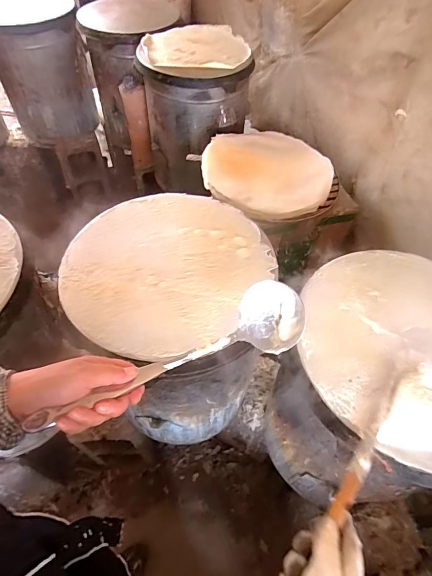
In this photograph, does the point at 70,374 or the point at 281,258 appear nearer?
the point at 70,374

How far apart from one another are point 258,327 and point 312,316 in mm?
131

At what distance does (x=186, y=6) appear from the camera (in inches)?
67.32

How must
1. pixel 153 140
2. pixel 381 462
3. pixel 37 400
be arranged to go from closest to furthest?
pixel 37 400
pixel 381 462
pixel 153 140

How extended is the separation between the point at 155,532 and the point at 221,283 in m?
1.027

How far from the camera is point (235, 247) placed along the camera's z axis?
2.300 feet

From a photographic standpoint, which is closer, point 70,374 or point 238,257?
point 70,374

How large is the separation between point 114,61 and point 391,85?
1.041m

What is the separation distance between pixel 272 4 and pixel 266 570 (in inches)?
76.27

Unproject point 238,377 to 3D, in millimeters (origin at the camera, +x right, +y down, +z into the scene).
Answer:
(45, 181, 746)

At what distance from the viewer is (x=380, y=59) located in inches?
38.15

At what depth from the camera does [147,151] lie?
1587 millimetres

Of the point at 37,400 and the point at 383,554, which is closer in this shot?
the point at 37,400

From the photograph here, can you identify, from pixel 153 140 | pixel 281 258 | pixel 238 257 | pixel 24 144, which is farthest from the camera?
pixel 24 144

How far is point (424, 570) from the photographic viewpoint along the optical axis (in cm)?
67.3

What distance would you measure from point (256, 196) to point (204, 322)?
1.777 ft

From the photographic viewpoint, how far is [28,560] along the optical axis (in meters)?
0.279

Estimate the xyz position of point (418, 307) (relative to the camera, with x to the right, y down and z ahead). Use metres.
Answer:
(0.347, 0.034, 0.623)

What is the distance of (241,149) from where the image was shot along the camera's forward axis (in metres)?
1.124

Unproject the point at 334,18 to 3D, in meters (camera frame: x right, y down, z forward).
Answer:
(0.346, -0.787, 1.044)

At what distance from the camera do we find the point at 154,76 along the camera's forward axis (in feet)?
3.945

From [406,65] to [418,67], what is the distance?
3.5 centimetres

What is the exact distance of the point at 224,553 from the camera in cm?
119.5
